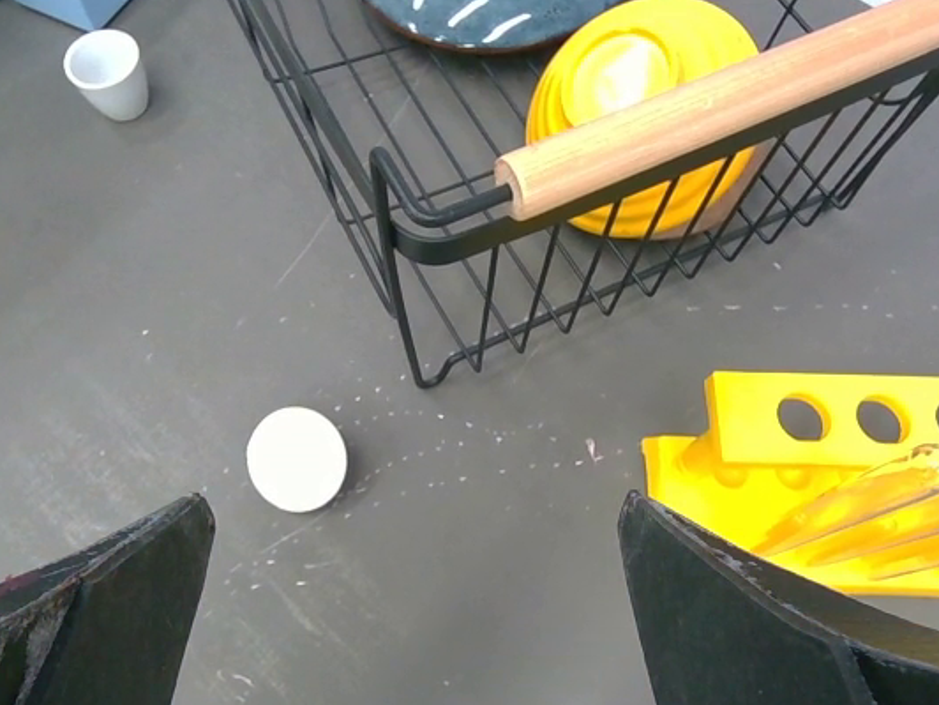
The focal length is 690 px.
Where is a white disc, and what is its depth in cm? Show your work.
Location: (297, 451)
Endpoints: (251, 437), (341, 482)
Span in pixels = √((341 - 251)² + (482 - 437)²) = 101 px
Real span ≈ 5.2 cm
Distance = focal length × real span / span in pixels = 690 × 5.2 / 101 = 35.5 cm
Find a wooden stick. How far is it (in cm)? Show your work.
Location: (551, 172)
Endpoints: (737, 63), (761, 122)
Span in pixels = √((761 - 737)² + (122 - 63)²) = 64 px
Real span ≈ 1.8 cm
Distance = focal length × real span / span in pixels = 690 × 1.8 / 64 = 19.4 cm
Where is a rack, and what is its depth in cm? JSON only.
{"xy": [454, 212], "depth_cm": 18.8}
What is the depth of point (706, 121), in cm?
19.4
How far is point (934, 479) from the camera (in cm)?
19.9
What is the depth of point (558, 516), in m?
0.354
